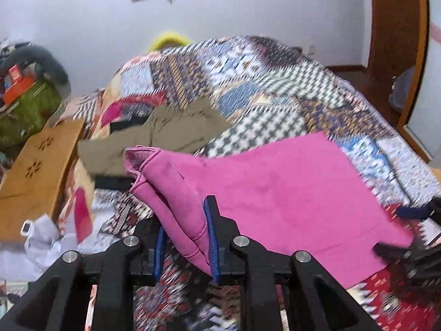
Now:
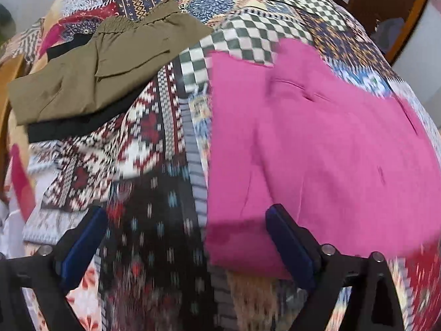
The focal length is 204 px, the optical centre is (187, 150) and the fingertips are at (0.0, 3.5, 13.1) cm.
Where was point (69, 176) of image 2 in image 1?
[124, 216]
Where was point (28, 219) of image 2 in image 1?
[84, 239]
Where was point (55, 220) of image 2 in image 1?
[109, 241]
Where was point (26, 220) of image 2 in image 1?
[82, 240]
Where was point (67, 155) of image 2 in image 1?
[124, 202]
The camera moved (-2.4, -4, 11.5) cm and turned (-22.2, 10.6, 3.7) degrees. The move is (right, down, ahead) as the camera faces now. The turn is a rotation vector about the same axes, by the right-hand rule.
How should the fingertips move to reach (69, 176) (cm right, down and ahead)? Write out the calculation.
Match in image 1: (124, 216)
Lens distortion: too large to triangulate
Estimated depth ≈ 23.9 cm
Right of the camera ≈ -15.8 cm
Down from the camera ≈ 3.4 cm
From the fingertips = (right, down, depth) - fingertips = (-15.8, 3.4, 23.9) - (0.0, 3.5, 13.1) = (-15.8, -0.1, 10.8) cm
Between the fingers? no
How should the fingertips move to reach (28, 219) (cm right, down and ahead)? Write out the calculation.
Match in image 1: (84, 239)
Lens distortion: noticeable, but triangulation still works here
Corrected for the turn = (84, 239) rotated by (22.2, -10.6, -3.7) degrees = (48, 167)
Shift in y = 167 - 219 = -52 px
Pixels from centre = 167 - 150 = 17 px
Depth = (focal length * move down - pixels from centre * move ahead) / shift = (204 * (-4) - 17 * 11.5) / (-52) = (-816 - 195.5) / (-52) = -1011.5 / (-52) = 19.5 cm
Right of the camera ≈ -20.8 cm
Down from the camera ≈ 8.9 cm
From the fingertips = (right, down, depth) - fingertips = (-20.8, 8.9, 19.5) - (0.0, 3.5, 13.1) = (-20.8, 5.4, 6.4) cm
Between the fingers? no
